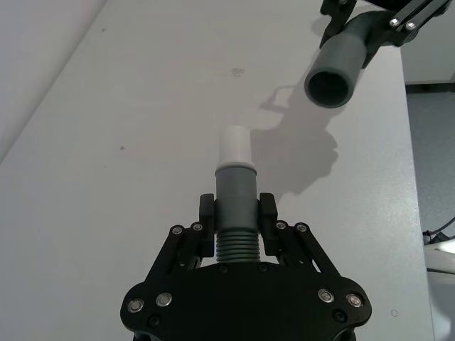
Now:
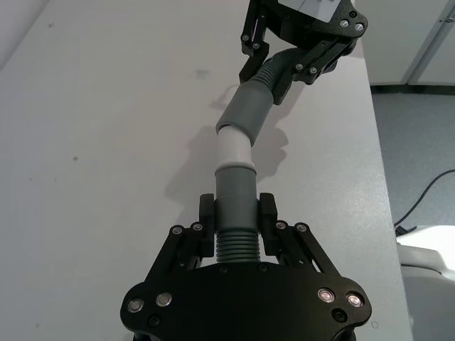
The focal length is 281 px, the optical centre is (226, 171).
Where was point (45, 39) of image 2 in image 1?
[99, 42]
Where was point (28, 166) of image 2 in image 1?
[83, 155]
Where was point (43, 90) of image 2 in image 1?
[96, 89]
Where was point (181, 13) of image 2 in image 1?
[220, 15]
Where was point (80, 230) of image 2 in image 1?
[125, 212]
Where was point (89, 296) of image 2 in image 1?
[132, 269]
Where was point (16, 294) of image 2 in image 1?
[74, 262]
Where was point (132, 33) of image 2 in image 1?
[174, 35]
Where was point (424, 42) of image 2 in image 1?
out of view
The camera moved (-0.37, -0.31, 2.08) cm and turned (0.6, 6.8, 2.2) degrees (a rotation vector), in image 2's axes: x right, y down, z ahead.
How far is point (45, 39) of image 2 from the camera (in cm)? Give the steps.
Match in image 1: (99, 42)
Lens distortion: small
Corrected for the turn = (99, 42) rotated by (-0.6, -6.8, -2.2) degrees = (52, 43)
Shift in x = 52 − 45 = 7 px, too small to triangulate
Estimated depth ≈ 39.8 cm
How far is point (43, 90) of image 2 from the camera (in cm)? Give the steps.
Match in image 1: (96, 89)
Lens distortion: small
Corrected for the turn = (96, 89) rotated by (-0.6, -6.8, -2.2) degrees = (50, 93)
Shift in x = 50 − 43 = 7 px, too small to triangulate
Estimated depth ≈ 33.4 cm
